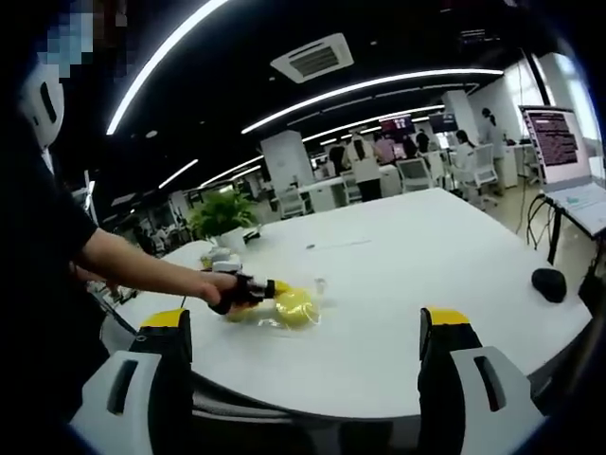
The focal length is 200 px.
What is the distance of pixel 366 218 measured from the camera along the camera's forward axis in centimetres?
89.4

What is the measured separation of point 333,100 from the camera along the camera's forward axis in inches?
172.54

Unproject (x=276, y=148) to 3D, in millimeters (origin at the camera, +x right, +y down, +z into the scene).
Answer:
(-816, -2232, 5601)

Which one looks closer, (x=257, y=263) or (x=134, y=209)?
(x=257, y=263)

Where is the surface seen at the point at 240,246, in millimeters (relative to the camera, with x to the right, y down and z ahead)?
(-326, 118, 990)

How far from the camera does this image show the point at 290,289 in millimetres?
435

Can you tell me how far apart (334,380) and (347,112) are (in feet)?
21.005

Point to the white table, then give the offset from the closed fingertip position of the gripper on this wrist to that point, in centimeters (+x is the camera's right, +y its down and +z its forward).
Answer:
[426,275], offset (25.7, 5.8, 24.5)

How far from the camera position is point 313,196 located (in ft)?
11.147

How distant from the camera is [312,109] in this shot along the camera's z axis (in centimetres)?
472.8

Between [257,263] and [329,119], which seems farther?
[329,119]

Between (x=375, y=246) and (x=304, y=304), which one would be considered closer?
(x=304, y=304)

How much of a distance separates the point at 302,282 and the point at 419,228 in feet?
1.399

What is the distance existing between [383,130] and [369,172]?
0.990 m

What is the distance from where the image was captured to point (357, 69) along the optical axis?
2.858 meters

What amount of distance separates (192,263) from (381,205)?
44.65 inches

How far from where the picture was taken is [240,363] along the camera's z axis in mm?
291

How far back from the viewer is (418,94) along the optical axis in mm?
4441
